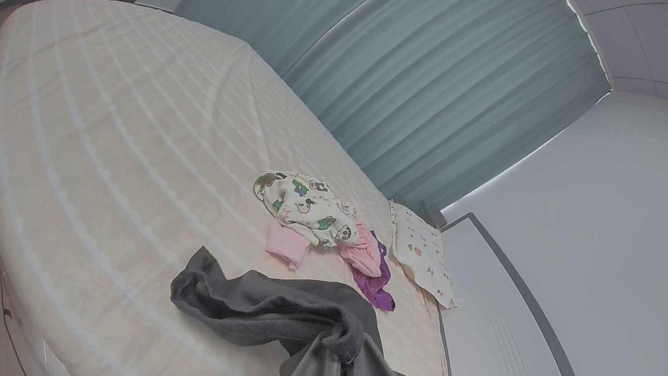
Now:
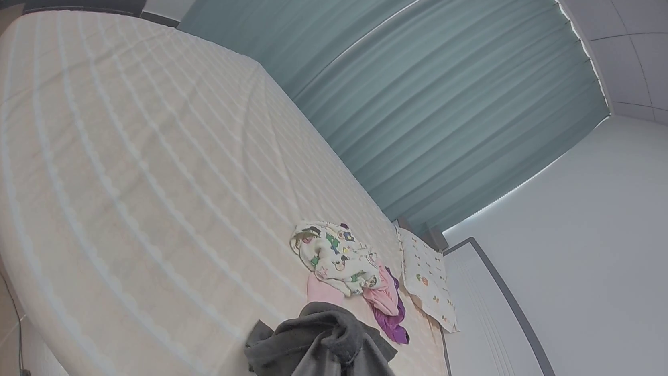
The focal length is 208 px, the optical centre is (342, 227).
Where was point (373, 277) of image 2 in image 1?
[347, 228]
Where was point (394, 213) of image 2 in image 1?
[390, 191]
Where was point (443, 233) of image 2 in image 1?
[442, 211]
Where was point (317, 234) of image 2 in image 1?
[281, 177]
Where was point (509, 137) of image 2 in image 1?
[507, 110]
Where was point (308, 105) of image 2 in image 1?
[298, 83]
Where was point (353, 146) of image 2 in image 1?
[344, 122]
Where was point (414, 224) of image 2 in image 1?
[411, 202]
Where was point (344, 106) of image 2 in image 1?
[334, 82]
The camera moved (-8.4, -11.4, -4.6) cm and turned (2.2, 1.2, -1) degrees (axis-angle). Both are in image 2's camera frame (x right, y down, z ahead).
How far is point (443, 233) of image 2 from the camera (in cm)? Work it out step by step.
Match in image 1: (442, 211)
Lens distortion: too large to triangulate
Depth: about 178.1 cm
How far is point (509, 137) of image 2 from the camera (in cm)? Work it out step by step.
Match in image 1: (507, 110)
Lens distortion: too large to triangulate
Depth: about 133.1 cm
